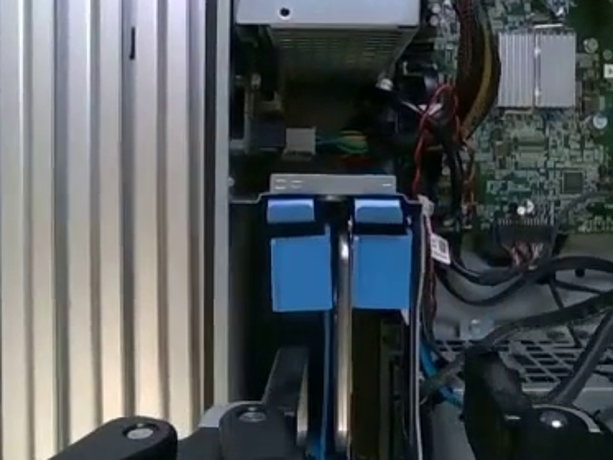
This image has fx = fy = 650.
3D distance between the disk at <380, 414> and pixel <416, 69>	189 mm
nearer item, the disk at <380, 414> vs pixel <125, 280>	the disk at <380, 414>
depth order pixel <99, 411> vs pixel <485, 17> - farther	pixel <99, 411>
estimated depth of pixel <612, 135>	358 mm
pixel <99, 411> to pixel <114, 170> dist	140 mm
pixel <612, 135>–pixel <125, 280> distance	292 mm
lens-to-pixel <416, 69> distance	345 mm
